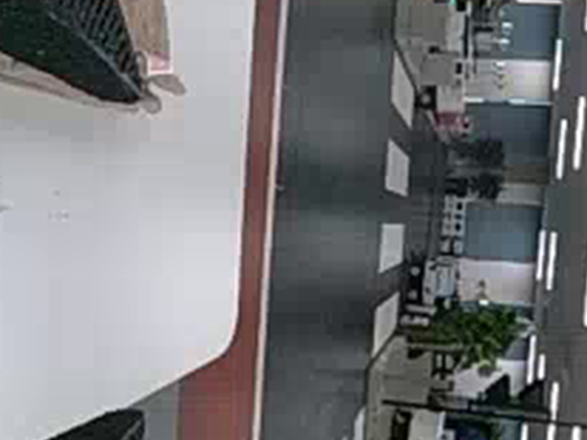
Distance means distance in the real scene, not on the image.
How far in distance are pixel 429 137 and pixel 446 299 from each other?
118.04 inches

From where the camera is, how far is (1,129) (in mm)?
326

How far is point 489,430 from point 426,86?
5.725 meters

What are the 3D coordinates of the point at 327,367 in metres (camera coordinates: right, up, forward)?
(0.270, -1.138, 4.713)

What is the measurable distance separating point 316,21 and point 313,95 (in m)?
0.435

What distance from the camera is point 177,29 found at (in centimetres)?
48.8

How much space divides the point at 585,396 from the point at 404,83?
480.7 centimetres

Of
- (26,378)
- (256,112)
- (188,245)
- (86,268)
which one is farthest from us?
(256,112)

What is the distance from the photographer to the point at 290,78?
11.286ft

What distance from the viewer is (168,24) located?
18.59 inches

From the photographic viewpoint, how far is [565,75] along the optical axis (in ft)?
34.195

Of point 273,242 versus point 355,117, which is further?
point 355,117

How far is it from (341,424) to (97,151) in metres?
5.265

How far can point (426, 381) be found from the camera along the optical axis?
31.122 feet

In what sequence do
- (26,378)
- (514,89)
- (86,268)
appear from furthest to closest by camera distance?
(514,89)
(86,268)
(26,378)

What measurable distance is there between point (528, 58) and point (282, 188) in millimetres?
9784

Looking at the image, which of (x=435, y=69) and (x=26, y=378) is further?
(x=435, y=69)

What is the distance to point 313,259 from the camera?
4.102 metres

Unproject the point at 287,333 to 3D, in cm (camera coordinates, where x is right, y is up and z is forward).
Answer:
(-2.4, -67.9, 369.5)

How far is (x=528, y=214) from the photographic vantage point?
1143.2 cm

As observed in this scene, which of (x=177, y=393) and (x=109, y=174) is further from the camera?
(x=177, y=393)

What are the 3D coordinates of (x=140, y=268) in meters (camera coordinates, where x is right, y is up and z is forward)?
(-0.107, -0.035, 0.459)

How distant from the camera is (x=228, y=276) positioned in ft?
2.003
